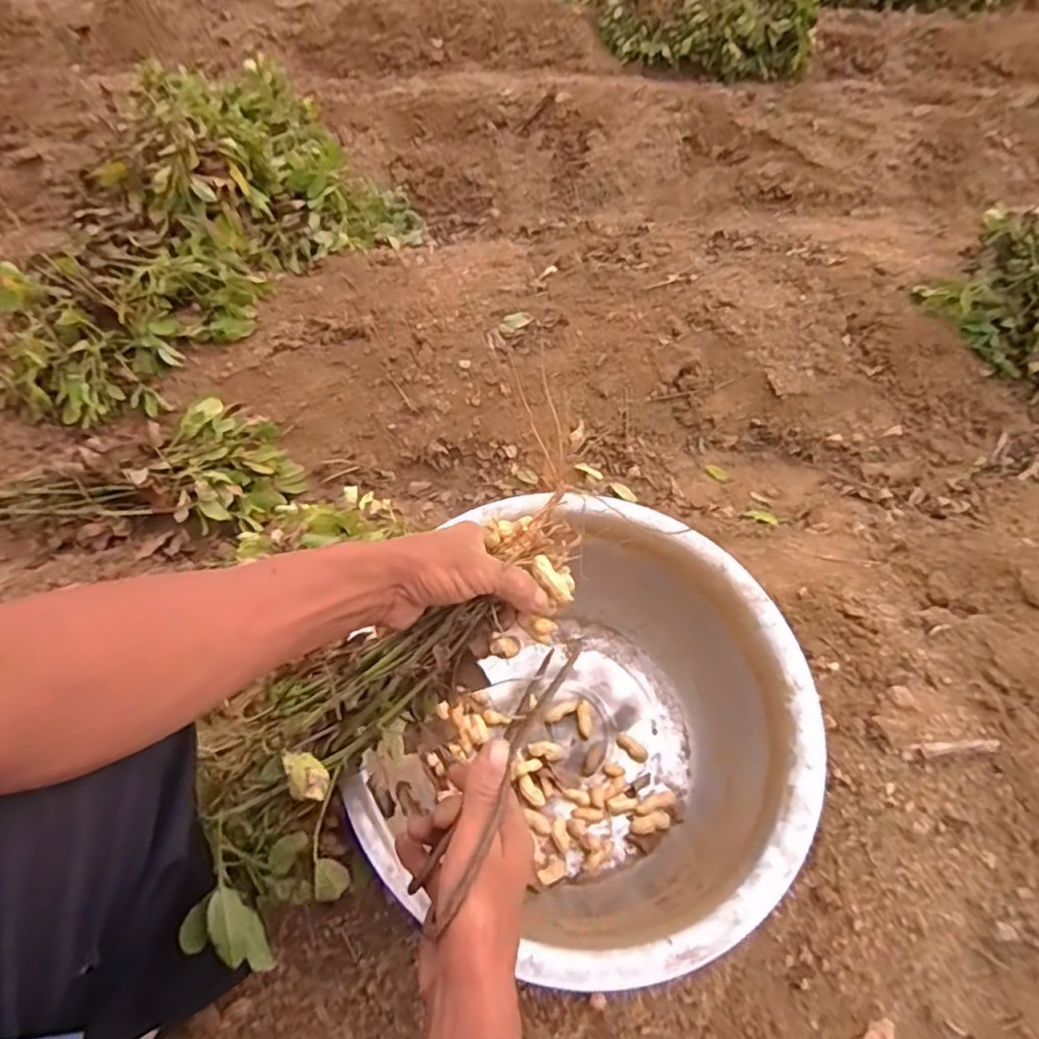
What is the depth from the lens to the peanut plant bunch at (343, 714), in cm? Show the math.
Edges: (555, 496), (204, 948)
True span across the line of sight ~ 42.8 cm
Span in pixels = sqrt((555 - 204)**2 + (948 - 496)**2) = 572 px
Focal length ~ 630 px
Depth = focal length * true span / span in pixels = 630 * 42.8 / 572 = 47.1 cm
